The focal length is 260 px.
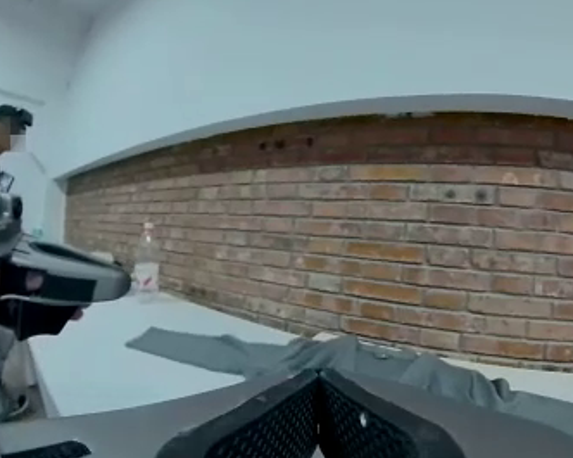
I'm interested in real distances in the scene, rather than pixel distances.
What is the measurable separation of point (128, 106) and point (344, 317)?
1500 mm

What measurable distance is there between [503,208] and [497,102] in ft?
0.91

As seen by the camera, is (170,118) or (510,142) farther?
(170,118)

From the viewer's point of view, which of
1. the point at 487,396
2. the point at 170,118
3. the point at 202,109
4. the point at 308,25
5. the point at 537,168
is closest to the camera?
the point at 487,396

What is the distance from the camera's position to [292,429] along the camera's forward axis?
0.08 m

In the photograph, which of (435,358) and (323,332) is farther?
(323,332)

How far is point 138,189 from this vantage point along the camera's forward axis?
1392mm

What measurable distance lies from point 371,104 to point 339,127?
16.7cm

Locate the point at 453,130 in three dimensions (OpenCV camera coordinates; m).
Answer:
(0.468, -0.291, 0.635)

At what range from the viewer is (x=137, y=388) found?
1.345 ft

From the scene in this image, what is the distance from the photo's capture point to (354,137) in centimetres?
78.7

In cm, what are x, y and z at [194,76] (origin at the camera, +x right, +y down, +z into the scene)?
(-39.4, -63.2, 99.9)

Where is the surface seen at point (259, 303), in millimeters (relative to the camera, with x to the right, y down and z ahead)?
(-100, 268, 922)

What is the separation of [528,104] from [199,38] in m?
1.25

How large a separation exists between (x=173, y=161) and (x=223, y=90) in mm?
499

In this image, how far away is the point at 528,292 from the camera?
1.644 ft

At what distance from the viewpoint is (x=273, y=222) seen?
3.003 ft

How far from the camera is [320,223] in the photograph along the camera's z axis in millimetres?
825

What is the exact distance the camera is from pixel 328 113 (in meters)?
0.75

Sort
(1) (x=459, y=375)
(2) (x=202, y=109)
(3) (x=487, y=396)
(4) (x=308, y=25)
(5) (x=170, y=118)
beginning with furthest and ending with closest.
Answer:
(5) (x=170, y=118) → (2) (x=202, y=109) → (4) (x=308, y=25) → (1) (x=459, y=375) → (3) (x=487, y=396)

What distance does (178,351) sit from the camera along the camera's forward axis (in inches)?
22.86

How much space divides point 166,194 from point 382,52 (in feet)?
3.61

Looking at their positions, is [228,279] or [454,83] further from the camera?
[228,279]
